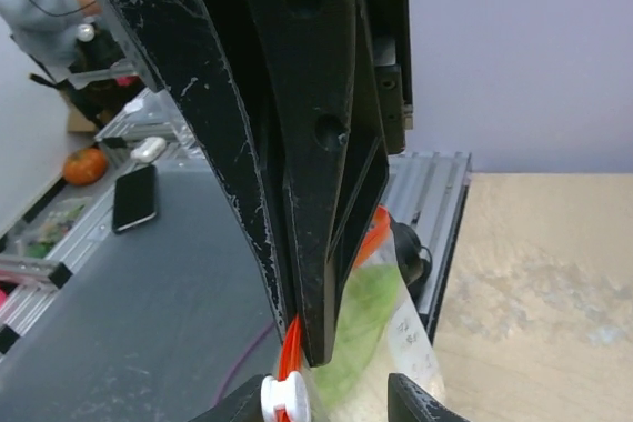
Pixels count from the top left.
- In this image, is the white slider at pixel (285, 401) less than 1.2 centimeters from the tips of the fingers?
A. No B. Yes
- A
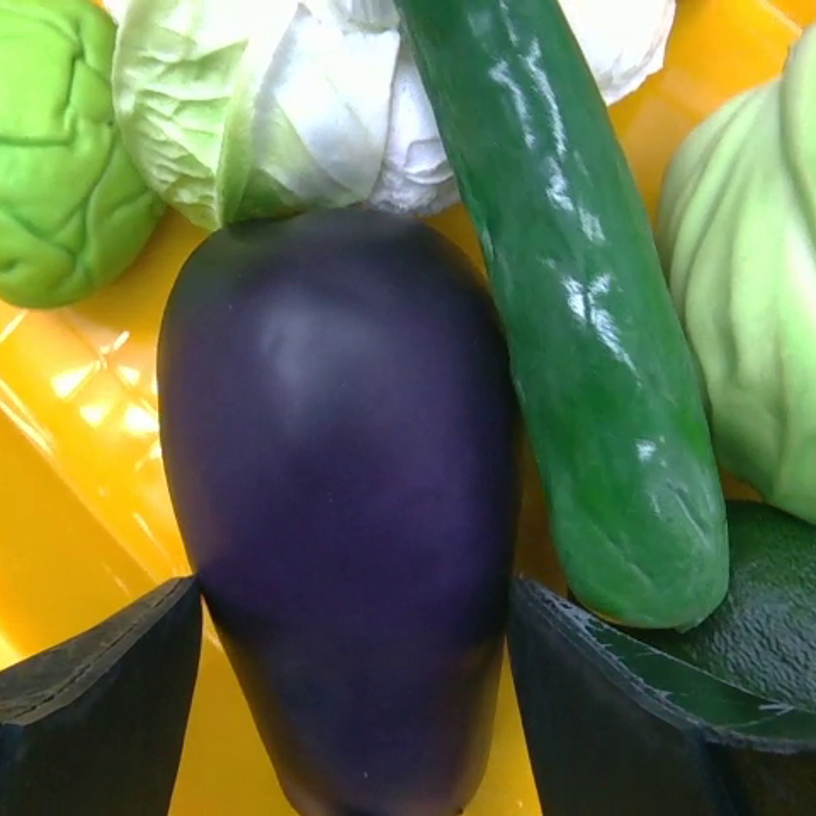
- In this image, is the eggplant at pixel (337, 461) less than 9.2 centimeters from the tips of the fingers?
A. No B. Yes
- B
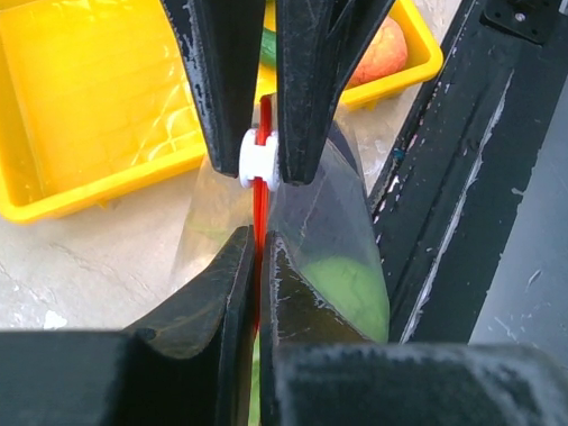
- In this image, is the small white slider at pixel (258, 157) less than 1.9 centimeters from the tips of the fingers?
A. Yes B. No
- B
